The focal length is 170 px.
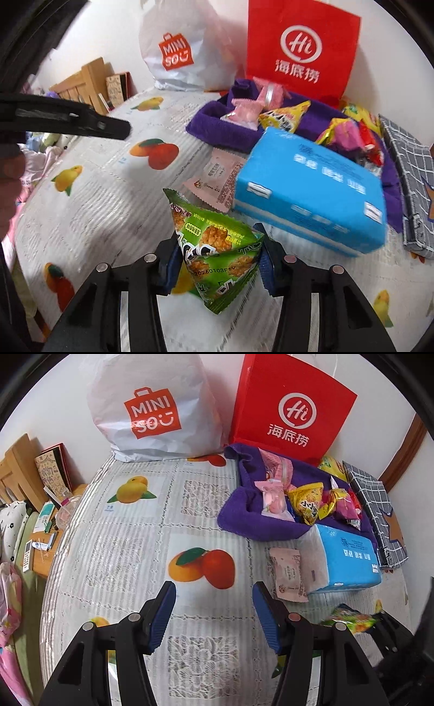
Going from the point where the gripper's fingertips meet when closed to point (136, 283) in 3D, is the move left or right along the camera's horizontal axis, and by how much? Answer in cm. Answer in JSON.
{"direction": "left", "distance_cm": 3.8}

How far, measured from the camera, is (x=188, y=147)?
0.233 m

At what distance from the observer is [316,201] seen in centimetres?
11.3

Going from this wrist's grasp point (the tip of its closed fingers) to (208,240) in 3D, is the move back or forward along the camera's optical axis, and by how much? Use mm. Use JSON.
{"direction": "back", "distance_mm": 48}

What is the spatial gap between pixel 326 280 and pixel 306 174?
8.7 cm

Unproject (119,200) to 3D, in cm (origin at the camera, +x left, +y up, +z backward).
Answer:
(12.2, -2.0, -17.6)

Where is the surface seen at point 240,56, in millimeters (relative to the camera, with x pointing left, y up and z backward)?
(-51, 325, -333)

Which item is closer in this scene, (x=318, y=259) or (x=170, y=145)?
(x=318, y=259)

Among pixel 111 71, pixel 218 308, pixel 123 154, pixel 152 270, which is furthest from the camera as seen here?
pixel 111 71

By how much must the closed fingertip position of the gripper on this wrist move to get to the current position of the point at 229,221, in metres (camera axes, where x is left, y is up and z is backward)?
(-0.003, 0.017, 0.044)

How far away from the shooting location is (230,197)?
0.170 m

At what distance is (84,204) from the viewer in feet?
0.554

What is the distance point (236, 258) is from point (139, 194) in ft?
0.483

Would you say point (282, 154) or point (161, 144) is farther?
point (161, 144)

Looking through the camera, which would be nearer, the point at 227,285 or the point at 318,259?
the point at 227,285

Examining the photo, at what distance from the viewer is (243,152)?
0.224 meters

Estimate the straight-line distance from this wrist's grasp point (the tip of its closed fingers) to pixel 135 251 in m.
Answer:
0.089

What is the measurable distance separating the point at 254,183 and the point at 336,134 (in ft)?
0.554

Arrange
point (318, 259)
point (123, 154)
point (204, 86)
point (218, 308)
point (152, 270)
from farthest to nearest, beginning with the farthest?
point (204, 86) > point (123, 154) > point (318, 259) > point (218, 308) > point (152, 270)

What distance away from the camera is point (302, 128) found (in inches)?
10.49

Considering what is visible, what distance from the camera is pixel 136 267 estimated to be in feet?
0.218

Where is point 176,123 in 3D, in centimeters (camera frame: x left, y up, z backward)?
(7.6, 10.5, -27.1)

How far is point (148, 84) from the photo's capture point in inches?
22.87

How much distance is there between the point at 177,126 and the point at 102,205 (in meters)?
0.174

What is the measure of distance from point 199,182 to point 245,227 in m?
0.102

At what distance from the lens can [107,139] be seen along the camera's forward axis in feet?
0.837

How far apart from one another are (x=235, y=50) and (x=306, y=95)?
206 millimetres
